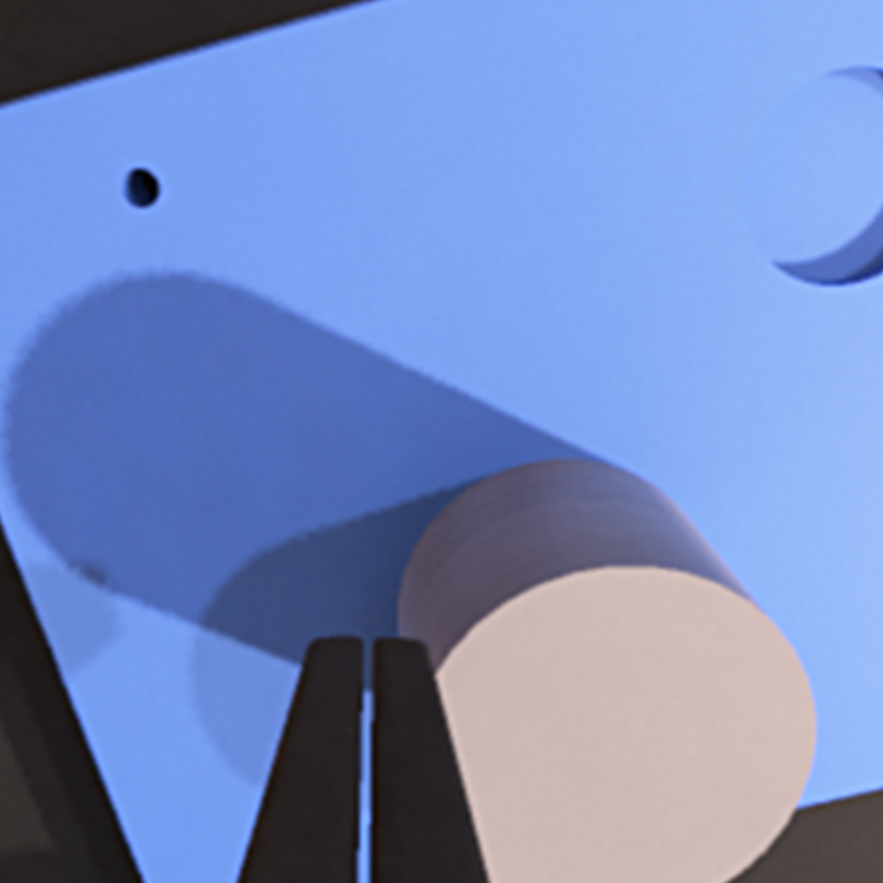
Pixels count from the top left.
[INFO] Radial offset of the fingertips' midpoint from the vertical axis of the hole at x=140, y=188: 4.5 cm
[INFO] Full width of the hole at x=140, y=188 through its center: 0.4 cm
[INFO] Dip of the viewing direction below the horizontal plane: 74°
